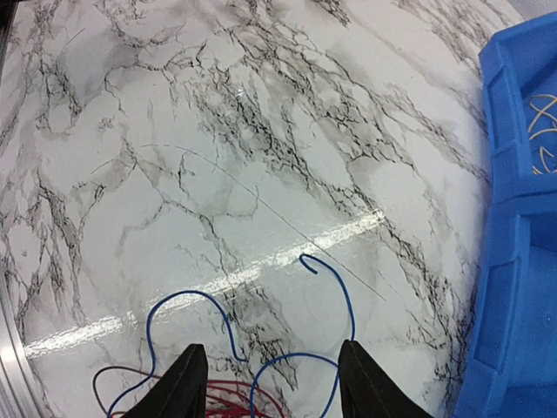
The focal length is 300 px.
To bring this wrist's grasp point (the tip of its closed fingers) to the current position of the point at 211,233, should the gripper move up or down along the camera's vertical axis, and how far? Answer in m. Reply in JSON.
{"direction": "up", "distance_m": 0.033}

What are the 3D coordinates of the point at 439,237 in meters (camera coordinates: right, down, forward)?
(0.126, 0.023, 0.200)

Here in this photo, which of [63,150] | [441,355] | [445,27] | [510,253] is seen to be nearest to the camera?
[510,253]

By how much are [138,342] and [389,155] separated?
9.04 inches

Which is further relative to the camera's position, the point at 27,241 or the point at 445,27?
the point at 445,27

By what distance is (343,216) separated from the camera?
20.4cm

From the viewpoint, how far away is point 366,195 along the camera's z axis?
20.8 cm

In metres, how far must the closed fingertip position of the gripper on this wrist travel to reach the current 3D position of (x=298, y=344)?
0.100

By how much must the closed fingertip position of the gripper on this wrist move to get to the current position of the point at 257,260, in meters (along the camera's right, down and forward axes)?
(-0.010, -0.016, 0.104)

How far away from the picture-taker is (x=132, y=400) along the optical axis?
17.3 cm

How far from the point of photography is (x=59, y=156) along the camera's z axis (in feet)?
0.711

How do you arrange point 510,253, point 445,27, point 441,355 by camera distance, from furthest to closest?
point 445,27 > point 441,355 > point 510,253

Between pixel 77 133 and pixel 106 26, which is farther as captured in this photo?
pixel 106 26

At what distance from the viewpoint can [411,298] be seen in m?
0.190

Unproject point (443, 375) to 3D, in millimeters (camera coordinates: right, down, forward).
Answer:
(129, 127, 176)

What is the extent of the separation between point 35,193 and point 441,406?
379mm

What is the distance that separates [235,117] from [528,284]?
0.787 feet

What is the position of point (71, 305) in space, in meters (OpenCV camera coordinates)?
(-0.154, 0.076, 0.188)

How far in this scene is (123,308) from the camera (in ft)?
0.619

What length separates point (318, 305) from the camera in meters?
0.190

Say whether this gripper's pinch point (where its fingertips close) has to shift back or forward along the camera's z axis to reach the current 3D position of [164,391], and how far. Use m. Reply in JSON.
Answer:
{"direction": "back", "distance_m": 0.029}

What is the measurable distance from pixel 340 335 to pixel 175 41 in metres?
0.282

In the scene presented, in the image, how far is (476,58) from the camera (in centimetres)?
24.3

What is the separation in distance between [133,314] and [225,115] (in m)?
0.163

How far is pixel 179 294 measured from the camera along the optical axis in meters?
0.192

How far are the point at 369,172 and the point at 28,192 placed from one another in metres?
0.291

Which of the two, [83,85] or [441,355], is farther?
[83,85]
